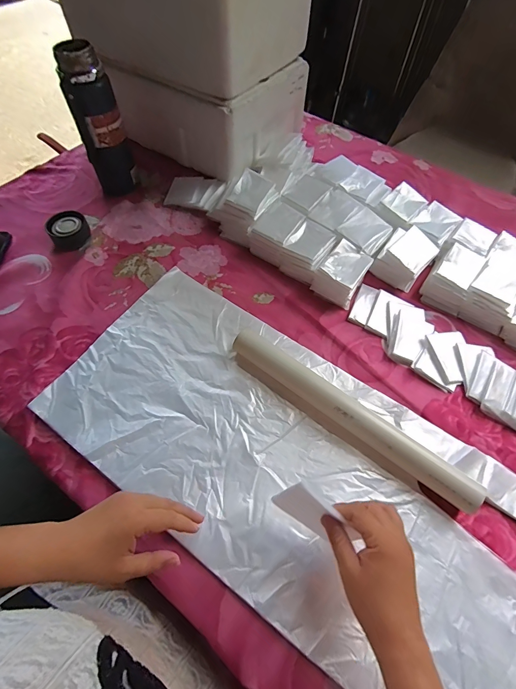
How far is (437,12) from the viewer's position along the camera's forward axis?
50.46 inches

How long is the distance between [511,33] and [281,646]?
1597 millimetres

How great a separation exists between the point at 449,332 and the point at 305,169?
16.98 inches

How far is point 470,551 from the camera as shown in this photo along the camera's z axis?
0.382m

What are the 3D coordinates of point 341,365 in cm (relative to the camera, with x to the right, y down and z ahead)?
(12.7, 3.2, 51.3)

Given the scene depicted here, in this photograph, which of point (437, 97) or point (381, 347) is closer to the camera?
point (381, 347)

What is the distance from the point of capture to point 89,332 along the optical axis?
0.523 m

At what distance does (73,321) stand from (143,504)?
0.328 metres

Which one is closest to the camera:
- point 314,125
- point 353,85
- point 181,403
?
point 181,403

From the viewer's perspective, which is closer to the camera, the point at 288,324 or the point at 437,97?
the point at 288,324

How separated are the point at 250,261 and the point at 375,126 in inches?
58.08

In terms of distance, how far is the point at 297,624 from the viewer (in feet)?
1.128

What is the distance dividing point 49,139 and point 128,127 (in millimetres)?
327

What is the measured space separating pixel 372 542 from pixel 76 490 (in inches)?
13.78

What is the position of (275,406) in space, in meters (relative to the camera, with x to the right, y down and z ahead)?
(0.025, 0.086, 0.471)

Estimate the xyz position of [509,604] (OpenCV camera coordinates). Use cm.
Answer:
(26.8, 27.7, 35.4)

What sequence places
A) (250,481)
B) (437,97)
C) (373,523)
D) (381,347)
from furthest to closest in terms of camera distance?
(437,97)
(381,347)
(250,481)
(373,523)

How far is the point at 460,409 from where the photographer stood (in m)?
0.476

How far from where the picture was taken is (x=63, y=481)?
423 millimetres

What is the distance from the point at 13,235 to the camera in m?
0.615

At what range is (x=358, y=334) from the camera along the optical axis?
539mm

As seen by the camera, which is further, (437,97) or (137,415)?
(437,97)

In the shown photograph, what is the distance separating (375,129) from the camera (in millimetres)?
1643
